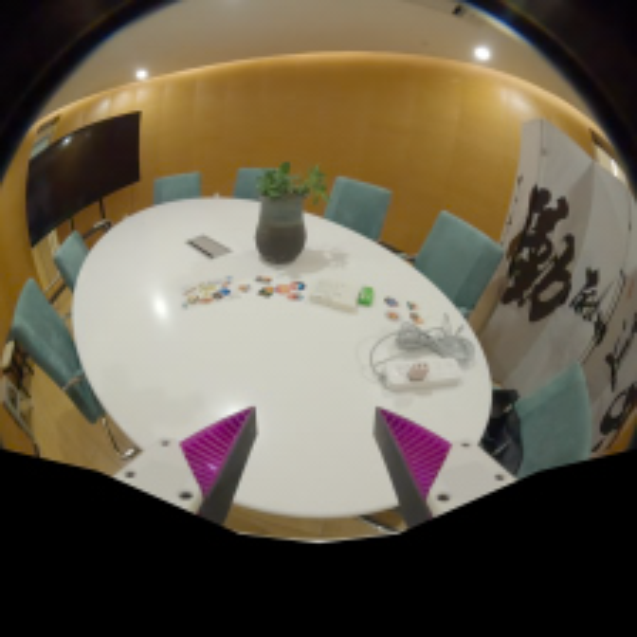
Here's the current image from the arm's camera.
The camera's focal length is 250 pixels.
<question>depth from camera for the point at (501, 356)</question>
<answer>About 133.9 cm</answer>
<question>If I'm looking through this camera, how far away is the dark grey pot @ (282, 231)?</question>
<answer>About 85.5 cm</answer>
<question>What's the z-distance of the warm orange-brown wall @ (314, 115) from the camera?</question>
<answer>About 236.6 cm</answer>
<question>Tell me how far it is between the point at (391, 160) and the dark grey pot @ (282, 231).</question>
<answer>About 230.6 cm</answer>
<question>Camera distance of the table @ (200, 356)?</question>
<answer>About 58.3 cm</answer>
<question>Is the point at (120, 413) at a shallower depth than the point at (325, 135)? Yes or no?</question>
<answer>Yes</answer>
